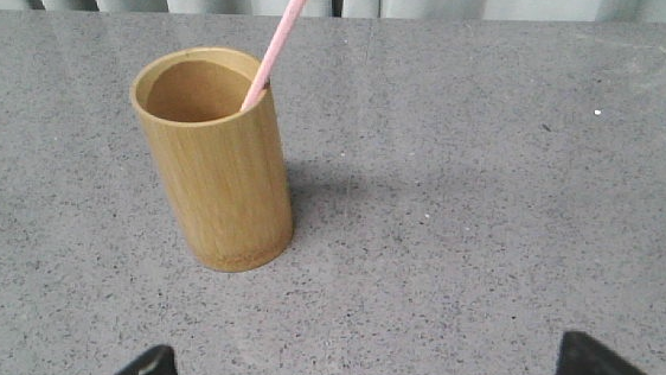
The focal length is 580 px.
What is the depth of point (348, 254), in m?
0.420
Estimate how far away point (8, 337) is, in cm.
37.6
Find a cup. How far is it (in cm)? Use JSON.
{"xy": [216, 152], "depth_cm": 32.6}
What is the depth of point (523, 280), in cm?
40.2
